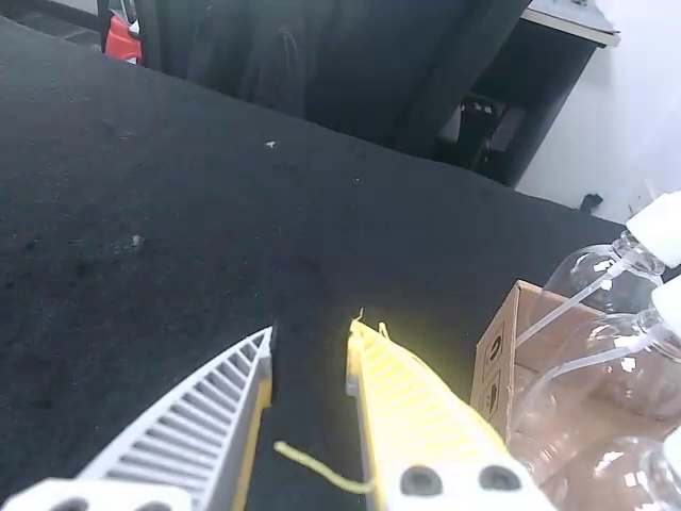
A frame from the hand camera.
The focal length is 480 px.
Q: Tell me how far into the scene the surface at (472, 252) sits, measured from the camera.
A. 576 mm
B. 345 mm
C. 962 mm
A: B
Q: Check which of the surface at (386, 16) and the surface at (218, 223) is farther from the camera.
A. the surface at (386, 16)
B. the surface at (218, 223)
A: A
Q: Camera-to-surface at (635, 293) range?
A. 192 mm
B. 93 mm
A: A
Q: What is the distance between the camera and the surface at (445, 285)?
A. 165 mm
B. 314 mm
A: B
